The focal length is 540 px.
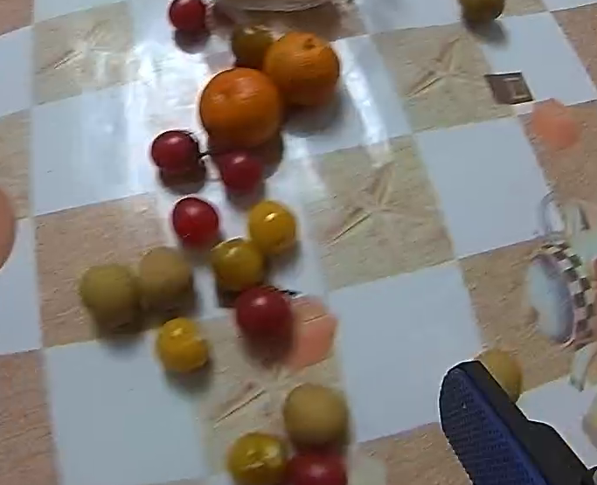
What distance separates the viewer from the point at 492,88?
0.889 feet

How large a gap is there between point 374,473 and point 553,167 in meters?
0.172

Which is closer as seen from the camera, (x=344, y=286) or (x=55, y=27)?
(x=344, y=286)

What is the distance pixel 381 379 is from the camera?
0.724ft

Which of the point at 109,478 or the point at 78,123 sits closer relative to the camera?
the point at 109,478

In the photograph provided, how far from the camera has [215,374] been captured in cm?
22.0

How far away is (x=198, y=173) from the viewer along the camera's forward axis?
0.820 ft

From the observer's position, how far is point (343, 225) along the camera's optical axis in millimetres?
243

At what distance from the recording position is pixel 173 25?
0.270 m

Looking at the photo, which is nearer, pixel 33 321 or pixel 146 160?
pixel 33 321

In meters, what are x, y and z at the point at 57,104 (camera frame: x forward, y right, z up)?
(0.261, -0.128, 0.074)

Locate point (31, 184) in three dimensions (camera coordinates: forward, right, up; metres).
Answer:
(0.245, -0.133, 0.028)

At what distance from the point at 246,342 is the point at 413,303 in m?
0.074

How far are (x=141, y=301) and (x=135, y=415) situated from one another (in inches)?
1.98

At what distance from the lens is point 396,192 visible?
9.80 inches

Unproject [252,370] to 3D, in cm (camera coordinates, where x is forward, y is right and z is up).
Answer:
(22.0, -1.8, -5.4)

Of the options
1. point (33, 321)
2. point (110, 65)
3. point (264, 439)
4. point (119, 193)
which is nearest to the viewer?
point (264, 439)

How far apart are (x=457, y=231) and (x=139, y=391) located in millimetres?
158

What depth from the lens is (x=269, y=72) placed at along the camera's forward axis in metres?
0.243

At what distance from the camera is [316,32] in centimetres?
28.0

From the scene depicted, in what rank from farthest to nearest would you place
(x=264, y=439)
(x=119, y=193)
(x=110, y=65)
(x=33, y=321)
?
(x=110, y=65) > (x=119, y=193) > (x=33, y=321) > (x=264, y=439)

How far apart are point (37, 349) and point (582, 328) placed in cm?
25.2
